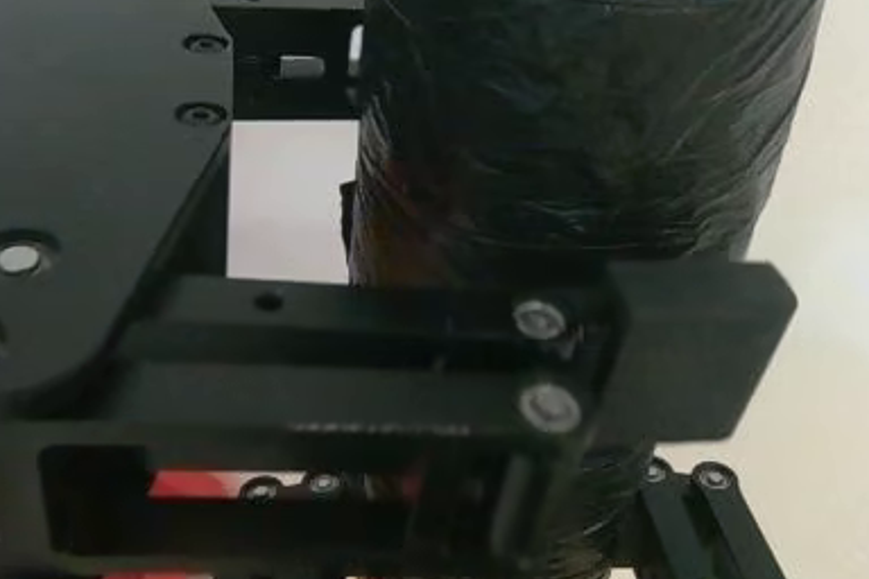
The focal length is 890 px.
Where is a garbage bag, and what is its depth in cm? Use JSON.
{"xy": [587, 105], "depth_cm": 9.0}
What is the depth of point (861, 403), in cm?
23.8
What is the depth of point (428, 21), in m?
0.09
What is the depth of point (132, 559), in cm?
7.9
